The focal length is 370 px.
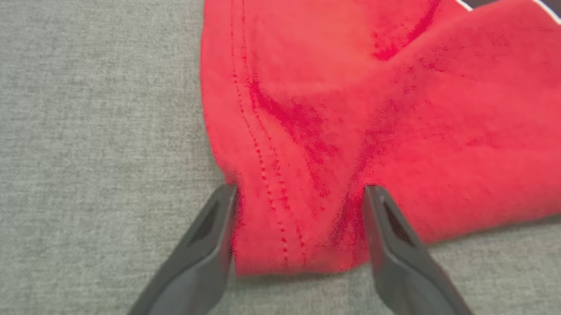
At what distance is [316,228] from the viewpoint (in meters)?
0.105

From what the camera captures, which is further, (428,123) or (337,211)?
(428,123)

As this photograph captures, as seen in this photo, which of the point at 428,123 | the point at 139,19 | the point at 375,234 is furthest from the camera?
the point at 139,19

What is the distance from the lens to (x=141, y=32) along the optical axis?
0.516 ft

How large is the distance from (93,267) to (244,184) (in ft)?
0.157

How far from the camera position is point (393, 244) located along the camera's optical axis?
82 mm

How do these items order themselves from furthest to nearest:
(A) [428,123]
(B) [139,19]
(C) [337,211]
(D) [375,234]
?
(B) [139,19] > (A) [428,123] > (C) [337,211] > (D) [375,234]

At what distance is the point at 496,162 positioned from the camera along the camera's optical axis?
123 millimetres

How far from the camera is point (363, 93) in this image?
12.3 centimetres

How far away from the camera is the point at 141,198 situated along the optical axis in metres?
0.115

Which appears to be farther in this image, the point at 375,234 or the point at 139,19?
the point at 139,19

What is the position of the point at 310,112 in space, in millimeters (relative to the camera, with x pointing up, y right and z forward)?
(15, 10, 122)

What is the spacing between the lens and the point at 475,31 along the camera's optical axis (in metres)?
0.140

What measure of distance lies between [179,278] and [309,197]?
49mm

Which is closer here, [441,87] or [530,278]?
[530,278]

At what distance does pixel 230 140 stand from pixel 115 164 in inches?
1.51

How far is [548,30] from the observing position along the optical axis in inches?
5.84

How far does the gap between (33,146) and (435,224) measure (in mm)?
132

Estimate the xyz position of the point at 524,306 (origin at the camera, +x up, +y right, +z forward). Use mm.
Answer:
(-45, 74, 107)

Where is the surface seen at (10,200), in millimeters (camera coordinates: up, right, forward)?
(-13, -81, 110)

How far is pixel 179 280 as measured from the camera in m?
0.074

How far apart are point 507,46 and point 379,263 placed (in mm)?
113
